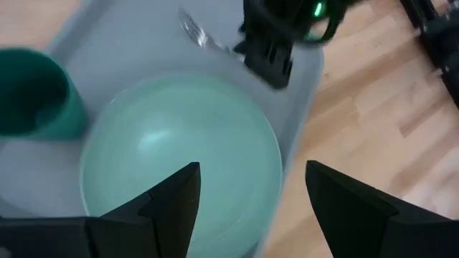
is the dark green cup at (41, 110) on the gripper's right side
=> Nope
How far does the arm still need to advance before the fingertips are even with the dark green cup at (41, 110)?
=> ~17.1 cm
